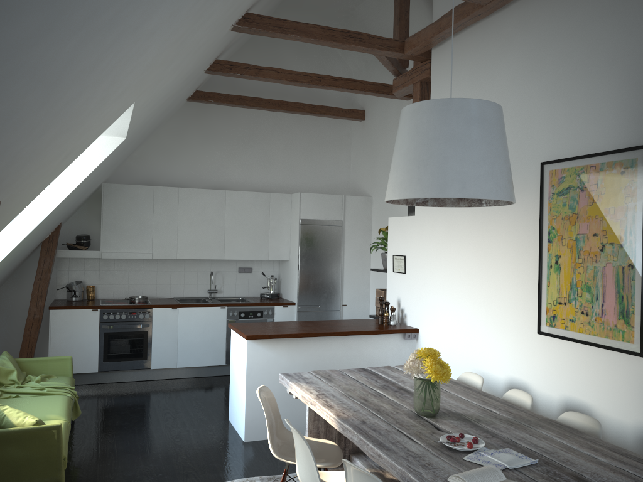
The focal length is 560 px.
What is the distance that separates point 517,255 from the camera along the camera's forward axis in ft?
13.4

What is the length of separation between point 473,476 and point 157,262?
19.5ft

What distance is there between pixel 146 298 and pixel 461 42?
470 cm

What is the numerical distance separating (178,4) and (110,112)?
3.29ft

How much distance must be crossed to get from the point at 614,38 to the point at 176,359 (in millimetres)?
5575

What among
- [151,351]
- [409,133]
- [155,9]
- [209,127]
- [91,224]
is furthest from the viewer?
[209,127]

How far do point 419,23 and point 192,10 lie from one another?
4.52m

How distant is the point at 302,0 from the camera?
7.04 meters

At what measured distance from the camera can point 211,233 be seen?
7.18 meters

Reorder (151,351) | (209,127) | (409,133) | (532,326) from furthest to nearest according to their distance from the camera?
(209,127) > (151,351) > (532,326) > (409,133)

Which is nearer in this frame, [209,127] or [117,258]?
[117,258]

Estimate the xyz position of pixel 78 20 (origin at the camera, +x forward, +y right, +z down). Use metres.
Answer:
(1.49, -0.65, -0.59)

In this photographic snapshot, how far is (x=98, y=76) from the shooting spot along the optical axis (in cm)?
219

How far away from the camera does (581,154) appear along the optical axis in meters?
3.55

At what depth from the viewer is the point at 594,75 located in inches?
137

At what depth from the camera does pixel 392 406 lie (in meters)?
3.20

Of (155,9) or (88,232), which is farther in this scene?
(88,232)

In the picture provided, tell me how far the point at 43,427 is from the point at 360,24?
242 inches

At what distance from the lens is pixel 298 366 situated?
193 inches

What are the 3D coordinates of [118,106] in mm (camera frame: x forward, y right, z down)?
(3160, -1153, -764)

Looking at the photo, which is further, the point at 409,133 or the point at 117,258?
the point at 117,258

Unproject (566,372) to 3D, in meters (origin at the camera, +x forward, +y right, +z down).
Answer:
(3.62, 1.59, 0.86)

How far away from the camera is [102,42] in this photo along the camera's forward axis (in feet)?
6.07
